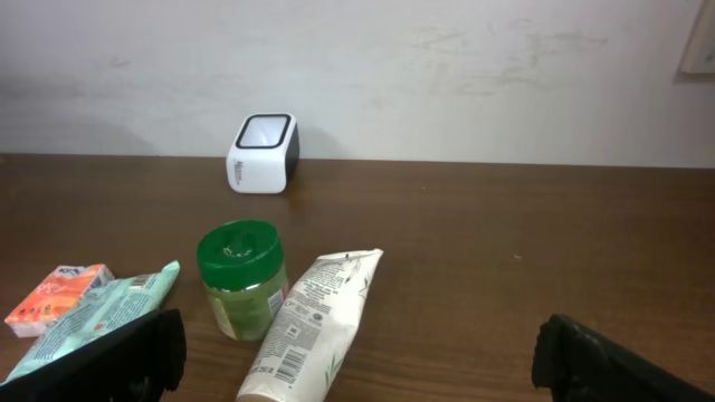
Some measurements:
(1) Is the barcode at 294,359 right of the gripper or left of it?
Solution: left
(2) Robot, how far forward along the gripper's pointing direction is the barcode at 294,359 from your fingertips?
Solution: about 10.2 cm
